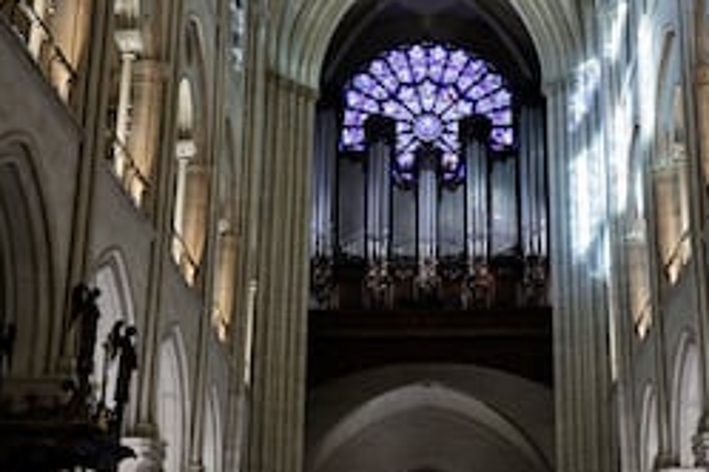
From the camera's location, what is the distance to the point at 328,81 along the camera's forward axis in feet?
120

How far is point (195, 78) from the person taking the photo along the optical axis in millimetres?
21178

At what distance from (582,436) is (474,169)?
949cm

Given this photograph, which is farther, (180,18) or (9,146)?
(180,18)

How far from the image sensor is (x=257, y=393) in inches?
1109

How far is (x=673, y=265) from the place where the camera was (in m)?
21.0

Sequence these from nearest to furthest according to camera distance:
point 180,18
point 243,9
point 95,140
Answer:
1. point 95,140
2. point 180,18
3. point 243,9

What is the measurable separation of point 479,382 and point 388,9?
1128 cm

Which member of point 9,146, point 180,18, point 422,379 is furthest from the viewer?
point 422,379

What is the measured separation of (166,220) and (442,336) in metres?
14.6

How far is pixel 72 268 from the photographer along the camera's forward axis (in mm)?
13826

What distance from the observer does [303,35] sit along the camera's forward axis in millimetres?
31725

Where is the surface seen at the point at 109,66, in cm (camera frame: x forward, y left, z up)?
(1575, 292, 202)

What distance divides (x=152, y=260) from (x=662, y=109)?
8.99 metres

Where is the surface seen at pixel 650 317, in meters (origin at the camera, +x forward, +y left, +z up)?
(22.37, -5.18, -1.42)

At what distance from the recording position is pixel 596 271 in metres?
28.6

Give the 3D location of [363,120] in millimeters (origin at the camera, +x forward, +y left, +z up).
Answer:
(36126, -251, 3192)

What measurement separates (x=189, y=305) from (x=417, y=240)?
14.3 metres

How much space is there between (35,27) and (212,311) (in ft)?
27.8

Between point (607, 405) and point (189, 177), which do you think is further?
point (607, 405)

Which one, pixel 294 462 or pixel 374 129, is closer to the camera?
pixel 294 462

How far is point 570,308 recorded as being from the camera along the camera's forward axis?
29.5m

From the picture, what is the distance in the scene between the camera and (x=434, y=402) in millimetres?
34535
